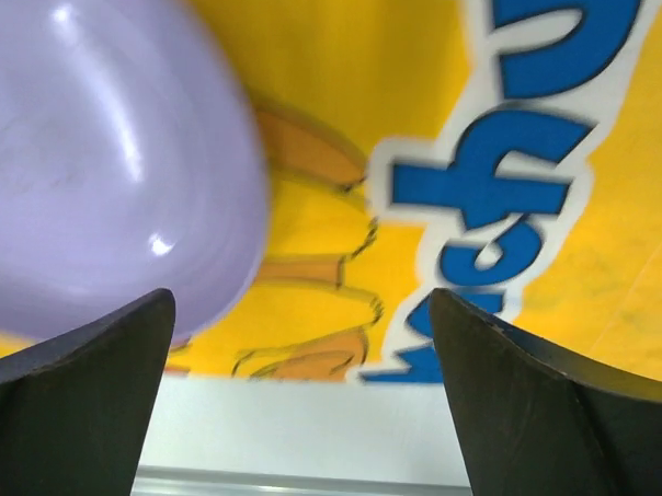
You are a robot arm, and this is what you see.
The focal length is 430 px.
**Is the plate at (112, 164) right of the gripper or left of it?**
left

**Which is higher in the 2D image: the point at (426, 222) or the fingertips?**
the point at (426, 222)

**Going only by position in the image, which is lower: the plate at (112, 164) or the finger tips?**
the finger tips

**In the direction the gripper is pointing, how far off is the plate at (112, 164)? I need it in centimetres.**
5.2

